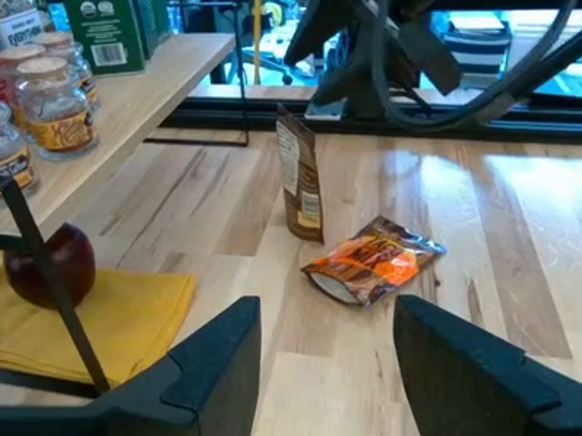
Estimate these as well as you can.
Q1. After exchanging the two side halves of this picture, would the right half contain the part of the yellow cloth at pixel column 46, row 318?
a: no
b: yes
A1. b

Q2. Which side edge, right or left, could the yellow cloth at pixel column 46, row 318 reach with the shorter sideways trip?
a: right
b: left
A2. b

